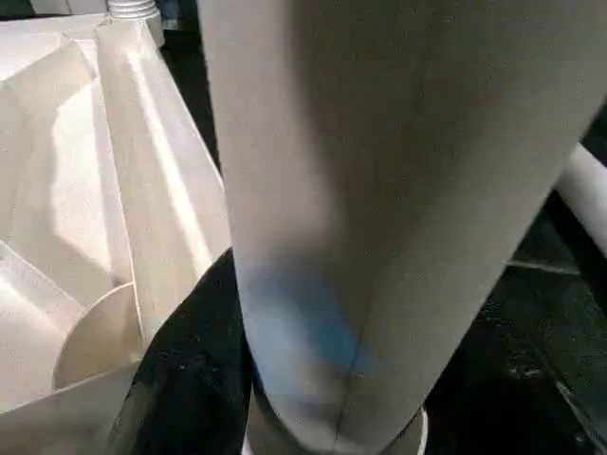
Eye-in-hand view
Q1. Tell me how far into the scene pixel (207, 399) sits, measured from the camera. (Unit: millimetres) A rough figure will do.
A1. 65mm

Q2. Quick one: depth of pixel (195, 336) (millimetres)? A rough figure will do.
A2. 71mm

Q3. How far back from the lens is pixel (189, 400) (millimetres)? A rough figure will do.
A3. 64mm

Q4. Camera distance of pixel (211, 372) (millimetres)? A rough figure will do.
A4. 68mm

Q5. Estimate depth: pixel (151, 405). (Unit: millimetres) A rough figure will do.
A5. 61mm

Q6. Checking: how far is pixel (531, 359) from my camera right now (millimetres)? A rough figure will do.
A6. 67mm

